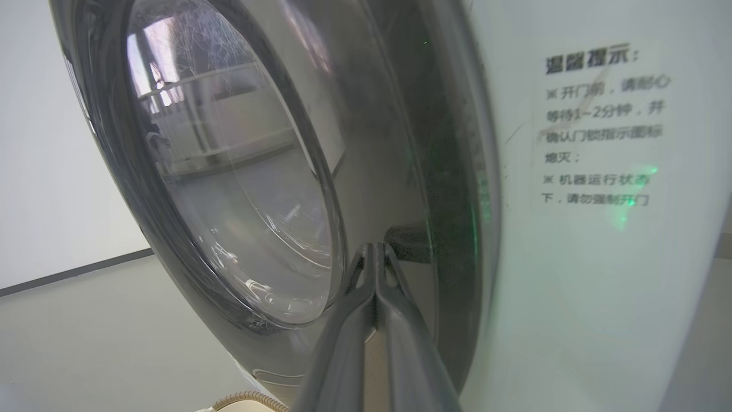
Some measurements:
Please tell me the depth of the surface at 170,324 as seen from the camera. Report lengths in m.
0.834
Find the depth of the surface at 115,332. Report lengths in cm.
85.0
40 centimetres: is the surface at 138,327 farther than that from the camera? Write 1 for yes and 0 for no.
1
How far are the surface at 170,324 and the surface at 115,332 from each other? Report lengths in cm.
20.1
